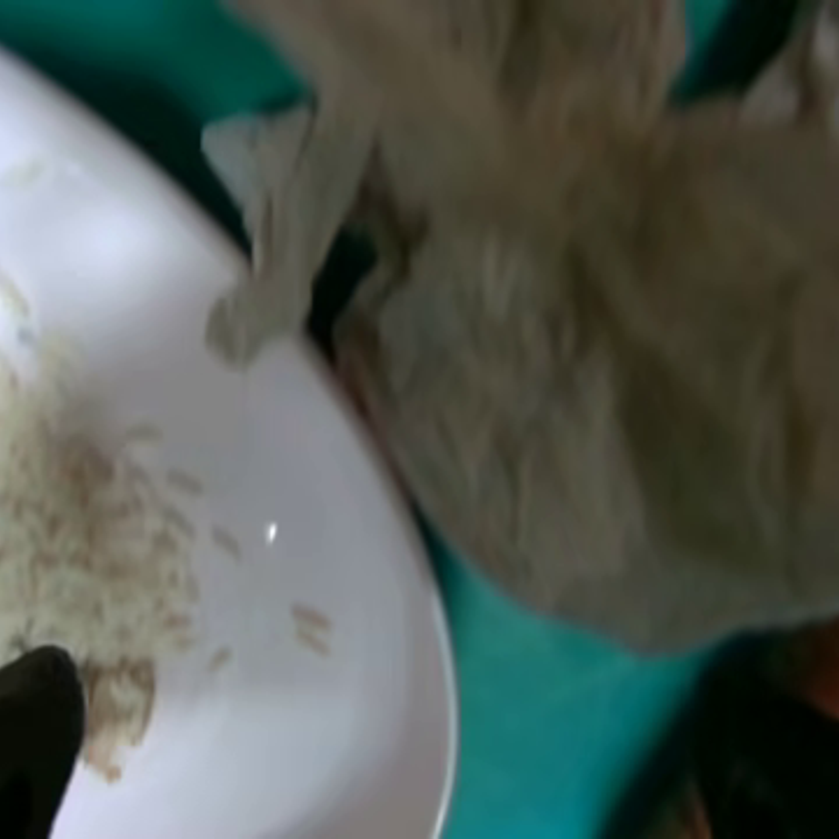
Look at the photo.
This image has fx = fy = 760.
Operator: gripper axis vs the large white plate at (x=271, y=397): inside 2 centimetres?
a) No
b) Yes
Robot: a
